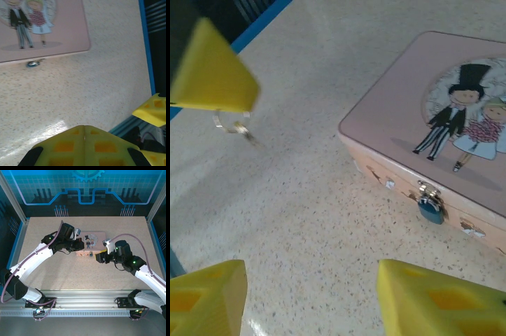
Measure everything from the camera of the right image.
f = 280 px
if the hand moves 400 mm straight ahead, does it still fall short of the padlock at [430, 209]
nope
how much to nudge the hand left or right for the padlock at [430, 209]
122 mm to the right
